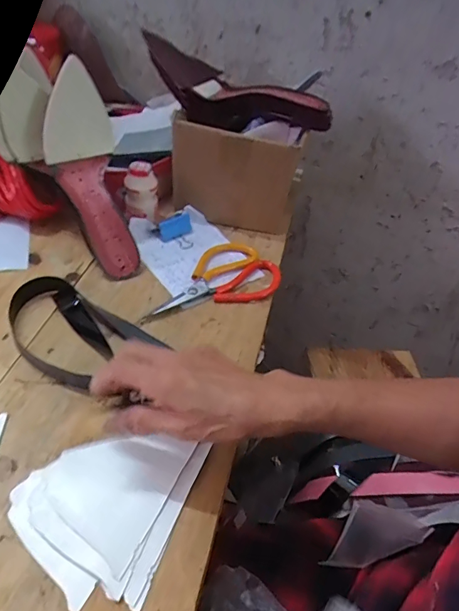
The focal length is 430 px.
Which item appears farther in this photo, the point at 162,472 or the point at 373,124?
the point at 373,124

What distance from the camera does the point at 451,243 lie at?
0.850 m

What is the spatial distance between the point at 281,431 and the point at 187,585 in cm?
13.4

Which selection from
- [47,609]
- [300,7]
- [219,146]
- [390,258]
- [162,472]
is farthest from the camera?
[390,258]

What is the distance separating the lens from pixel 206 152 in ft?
2.038

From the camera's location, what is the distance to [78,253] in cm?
57.7

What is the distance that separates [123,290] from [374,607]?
0.412 meters

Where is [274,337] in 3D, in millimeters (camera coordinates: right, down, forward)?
(116, 84, 1124)

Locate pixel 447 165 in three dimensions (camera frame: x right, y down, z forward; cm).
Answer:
(39.7, -25.5, 79.0)

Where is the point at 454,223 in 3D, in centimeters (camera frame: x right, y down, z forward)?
(42.4, -15.4, 81.8)

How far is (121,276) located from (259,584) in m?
0.372

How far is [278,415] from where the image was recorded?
32.0cm

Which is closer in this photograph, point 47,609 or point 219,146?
point 47,609

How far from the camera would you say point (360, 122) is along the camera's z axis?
0.767 m

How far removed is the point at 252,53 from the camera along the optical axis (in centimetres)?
74.2

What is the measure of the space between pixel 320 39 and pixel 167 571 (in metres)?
0.787

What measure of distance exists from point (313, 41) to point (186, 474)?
710mm

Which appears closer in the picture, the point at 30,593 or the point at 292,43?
the point at 30,593

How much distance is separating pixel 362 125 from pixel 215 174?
30.8 cm

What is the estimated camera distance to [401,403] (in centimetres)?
33.7

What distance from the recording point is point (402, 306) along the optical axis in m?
0.980

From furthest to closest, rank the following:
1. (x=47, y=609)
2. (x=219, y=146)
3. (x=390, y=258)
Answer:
(x=390, y=258), (x=219, y=146), (x=47, y=609)

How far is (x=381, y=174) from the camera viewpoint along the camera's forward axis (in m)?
0.831
